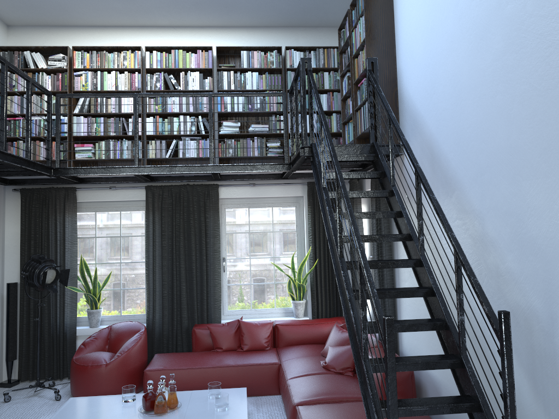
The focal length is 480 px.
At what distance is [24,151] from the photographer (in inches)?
235

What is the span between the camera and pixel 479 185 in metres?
3.07

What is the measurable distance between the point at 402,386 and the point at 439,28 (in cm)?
287

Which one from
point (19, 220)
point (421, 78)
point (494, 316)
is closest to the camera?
point (494, 316)

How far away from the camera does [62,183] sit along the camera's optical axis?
6.14 meters

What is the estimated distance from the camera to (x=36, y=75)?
19.8 feet

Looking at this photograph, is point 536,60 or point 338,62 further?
point 338,62

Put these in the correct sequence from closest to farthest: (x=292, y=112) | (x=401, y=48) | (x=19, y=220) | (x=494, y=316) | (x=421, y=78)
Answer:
(x=494, y=316) → (x=421, y=78) → (x=401, y=48) → (x=292, y=112) → (x=19, y=220)

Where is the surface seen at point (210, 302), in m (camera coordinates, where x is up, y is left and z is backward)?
(-1.44, 0.88, -6.18)

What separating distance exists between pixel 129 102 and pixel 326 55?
2.62 m

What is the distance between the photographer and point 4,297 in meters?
6.05

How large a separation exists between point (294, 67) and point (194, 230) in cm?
247

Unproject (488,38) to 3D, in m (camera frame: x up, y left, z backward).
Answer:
(0.92, -1.26, -2.92)

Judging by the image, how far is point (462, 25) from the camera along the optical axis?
326 centimetres

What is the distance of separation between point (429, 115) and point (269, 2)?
2958 mm

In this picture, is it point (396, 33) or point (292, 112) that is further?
point (292, 112)

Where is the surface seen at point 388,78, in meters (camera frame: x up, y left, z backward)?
(1.06, -1.03, -4.59)

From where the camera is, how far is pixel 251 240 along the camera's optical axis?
21.3 feet

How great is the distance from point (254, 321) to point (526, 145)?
428cm

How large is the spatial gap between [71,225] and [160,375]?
225 cm

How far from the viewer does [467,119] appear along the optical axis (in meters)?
3.21

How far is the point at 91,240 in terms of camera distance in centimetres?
633

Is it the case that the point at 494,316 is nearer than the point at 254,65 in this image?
Yes
